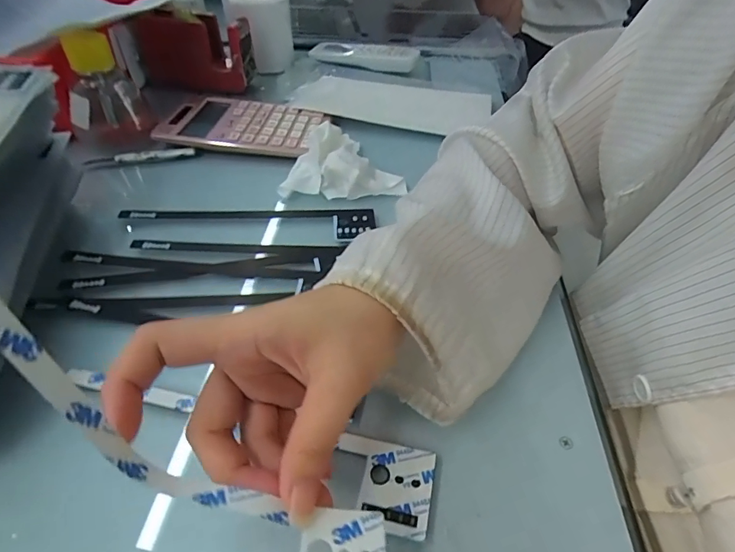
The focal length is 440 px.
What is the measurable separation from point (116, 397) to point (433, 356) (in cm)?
13.6

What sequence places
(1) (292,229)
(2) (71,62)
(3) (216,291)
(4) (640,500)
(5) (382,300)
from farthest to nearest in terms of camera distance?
(2) (71,62) > (1) (292,229) > (3) (216,291) > (4) (640,500) > (5) (382,300)

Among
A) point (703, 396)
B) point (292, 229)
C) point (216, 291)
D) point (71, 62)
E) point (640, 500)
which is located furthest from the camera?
point (71, 62)

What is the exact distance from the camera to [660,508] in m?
0.257

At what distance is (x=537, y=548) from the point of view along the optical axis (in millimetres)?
214

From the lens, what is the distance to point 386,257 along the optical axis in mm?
216

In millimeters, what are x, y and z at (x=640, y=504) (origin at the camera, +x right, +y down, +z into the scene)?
(163, 136, 260)

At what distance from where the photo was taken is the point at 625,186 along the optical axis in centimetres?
28.3

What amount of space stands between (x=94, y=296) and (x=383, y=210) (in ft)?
0.783

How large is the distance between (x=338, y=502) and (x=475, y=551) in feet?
0.233

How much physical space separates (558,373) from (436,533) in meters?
0.130

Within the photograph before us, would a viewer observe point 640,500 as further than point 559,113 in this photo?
No

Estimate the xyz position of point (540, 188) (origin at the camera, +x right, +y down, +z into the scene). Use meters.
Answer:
(0.124, -0.062, 0.316)

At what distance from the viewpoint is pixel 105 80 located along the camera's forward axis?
17.88 inches

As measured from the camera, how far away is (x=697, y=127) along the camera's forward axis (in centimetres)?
24.3

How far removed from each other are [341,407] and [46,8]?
780mm

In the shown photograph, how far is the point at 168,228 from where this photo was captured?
14.81 inches

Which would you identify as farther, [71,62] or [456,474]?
[71,62]

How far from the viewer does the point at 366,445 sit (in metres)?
0.244

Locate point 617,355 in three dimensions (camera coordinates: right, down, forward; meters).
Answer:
(0.165, 0.053, 0.288)

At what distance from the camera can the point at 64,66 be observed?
0.443 meters

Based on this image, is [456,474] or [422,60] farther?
[422,60]

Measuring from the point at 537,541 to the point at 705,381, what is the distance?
0.118 metres
